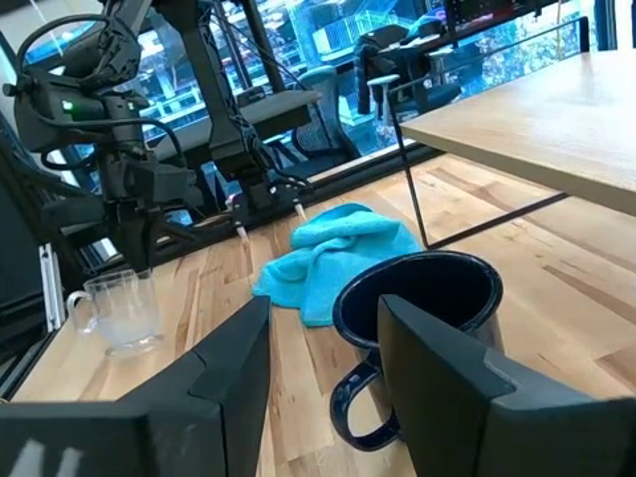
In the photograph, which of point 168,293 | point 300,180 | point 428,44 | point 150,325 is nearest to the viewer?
point 150,325

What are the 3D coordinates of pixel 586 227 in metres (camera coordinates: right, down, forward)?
(0.266, -0.011, 0.442)

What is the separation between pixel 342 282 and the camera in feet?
1.496

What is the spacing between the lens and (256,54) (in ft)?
5.748

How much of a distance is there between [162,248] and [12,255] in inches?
107.47

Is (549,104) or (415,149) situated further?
(415,149)

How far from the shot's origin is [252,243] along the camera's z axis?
70.4 cm

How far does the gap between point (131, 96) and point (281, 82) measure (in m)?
1.435

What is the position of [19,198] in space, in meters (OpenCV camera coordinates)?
(-0.497, -0.067, 0.675)

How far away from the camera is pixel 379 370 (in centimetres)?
25.4

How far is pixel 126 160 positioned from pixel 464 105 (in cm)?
34.9

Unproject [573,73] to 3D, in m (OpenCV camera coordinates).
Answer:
(0.229, -0.149, 0.399)

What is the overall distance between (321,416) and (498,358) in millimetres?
278

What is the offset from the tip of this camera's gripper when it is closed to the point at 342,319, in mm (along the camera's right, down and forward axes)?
(12, 33, 163)

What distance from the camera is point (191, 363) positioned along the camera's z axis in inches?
2.63

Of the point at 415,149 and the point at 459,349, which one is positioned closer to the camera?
the point at 459,349

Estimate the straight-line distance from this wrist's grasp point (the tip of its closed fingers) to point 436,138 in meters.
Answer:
0.287

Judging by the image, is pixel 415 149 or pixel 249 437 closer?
pixel 249 437

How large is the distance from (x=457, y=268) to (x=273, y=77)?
1.655 metres

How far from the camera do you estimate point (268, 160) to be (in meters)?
0.740

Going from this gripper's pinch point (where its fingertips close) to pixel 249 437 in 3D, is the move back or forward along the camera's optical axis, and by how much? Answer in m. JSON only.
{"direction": "back", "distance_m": 0.034}

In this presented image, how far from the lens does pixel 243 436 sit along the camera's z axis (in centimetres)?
6.8

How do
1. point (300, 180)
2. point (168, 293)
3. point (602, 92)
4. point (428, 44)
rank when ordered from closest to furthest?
1. point (602, 92)
2. point (168, 293)
3. point (300, 180)
4. point (428, 44)

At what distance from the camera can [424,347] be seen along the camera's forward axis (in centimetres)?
7.8

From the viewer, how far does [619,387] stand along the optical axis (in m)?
0.275

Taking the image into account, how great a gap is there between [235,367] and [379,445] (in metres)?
0.230

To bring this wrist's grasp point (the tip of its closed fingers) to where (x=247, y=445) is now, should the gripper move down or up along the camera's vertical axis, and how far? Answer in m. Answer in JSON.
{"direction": "down", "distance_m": 0.017}
